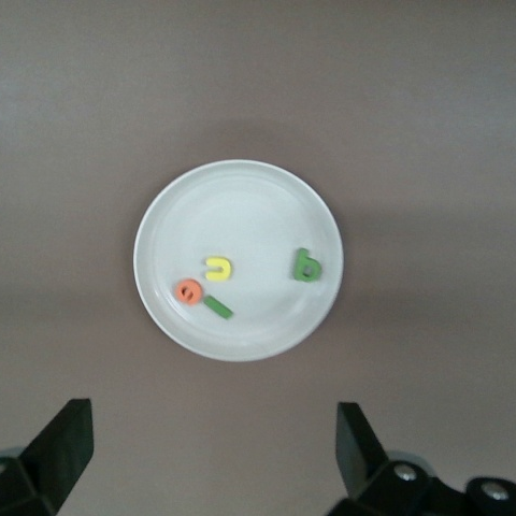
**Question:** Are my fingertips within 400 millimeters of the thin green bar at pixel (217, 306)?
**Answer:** yes

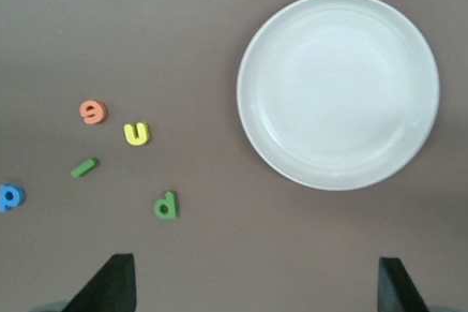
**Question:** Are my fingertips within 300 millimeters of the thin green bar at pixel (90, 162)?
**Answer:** no

